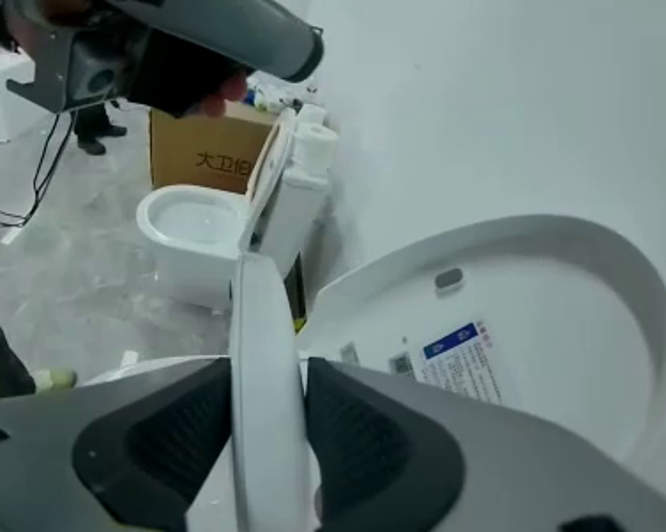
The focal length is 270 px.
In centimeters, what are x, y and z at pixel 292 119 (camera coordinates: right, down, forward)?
(-9.7, -38.9, 64.1)

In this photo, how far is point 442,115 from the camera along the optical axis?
51.4 cm

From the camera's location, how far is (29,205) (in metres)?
0.88

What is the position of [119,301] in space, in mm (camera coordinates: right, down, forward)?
(-880, 175, 901)

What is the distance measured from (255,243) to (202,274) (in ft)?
0.81

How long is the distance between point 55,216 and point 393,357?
5.528ft

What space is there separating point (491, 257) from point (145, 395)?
1.180 ft

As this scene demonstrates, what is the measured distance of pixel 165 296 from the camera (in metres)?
1.02

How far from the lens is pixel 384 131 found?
74.3 cm

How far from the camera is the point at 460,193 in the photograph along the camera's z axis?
46.4cm

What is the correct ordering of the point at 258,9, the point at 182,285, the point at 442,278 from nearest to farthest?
1. the point at 258,9
2. the point at 442,278
3. the point at 182,285

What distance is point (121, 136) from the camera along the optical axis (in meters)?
1.57

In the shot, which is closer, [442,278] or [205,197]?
[442,278]

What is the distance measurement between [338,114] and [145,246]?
1153mm

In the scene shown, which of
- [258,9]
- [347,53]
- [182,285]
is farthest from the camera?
[347,53]

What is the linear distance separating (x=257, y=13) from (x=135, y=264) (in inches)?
51.87

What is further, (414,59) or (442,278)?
(414,59)

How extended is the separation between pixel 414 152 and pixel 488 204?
0.27 meters

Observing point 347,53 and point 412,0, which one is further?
point 347,53

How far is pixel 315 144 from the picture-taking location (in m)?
0.60

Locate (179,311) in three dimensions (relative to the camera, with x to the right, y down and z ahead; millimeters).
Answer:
(-634, 209, 1003)

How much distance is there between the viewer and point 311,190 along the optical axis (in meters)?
0.66

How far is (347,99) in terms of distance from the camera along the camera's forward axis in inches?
41.52
